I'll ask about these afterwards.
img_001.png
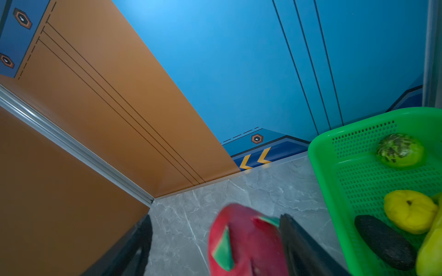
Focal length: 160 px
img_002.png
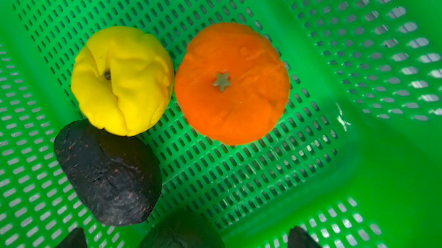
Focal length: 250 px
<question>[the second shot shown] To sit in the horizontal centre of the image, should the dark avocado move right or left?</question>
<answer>right</answer>
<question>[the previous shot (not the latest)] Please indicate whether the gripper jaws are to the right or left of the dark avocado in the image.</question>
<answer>left</answer>
